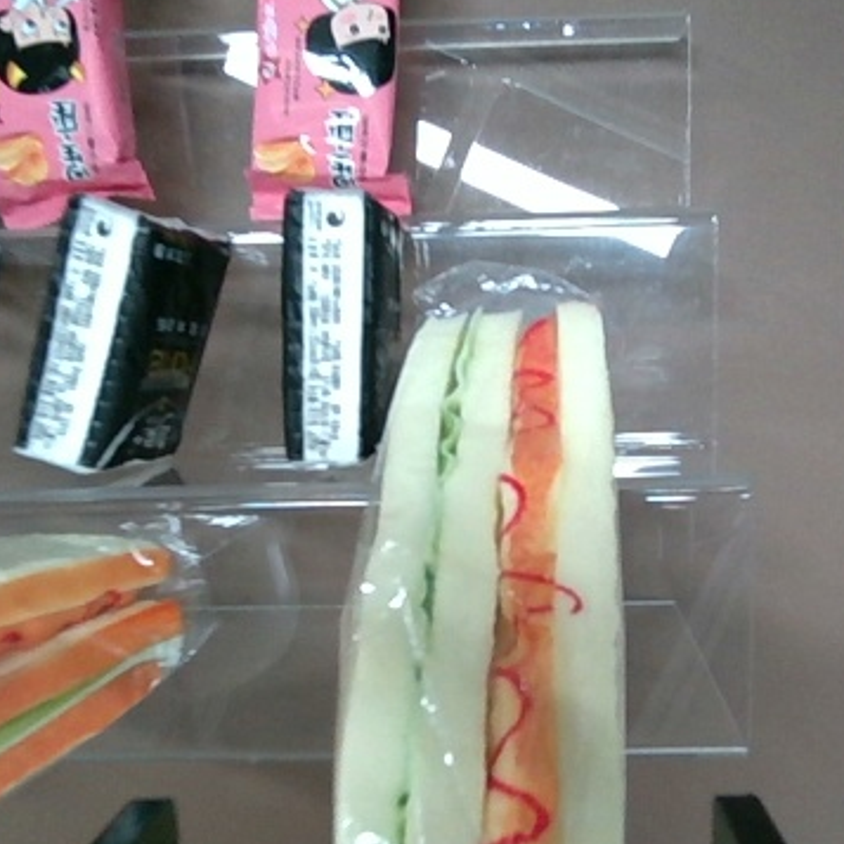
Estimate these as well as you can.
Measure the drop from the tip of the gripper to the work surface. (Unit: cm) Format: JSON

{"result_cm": 24.5}

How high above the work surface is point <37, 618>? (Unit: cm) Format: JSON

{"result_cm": 18.6}

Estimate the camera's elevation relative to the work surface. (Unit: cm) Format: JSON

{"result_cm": 39.1}

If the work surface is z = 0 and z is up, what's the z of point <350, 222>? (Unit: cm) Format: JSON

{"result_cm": 14.4}

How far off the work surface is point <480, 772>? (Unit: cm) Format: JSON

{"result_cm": 24.1}

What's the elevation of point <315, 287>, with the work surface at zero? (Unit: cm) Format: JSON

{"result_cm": 14.4}

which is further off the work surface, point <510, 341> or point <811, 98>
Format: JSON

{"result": "point <510, 341>"}

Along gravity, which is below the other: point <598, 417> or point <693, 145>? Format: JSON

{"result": "point <693, 145>"}

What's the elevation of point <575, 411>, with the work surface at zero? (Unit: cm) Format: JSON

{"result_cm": 18.2}

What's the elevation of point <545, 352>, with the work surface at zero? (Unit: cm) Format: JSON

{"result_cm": 16.7}

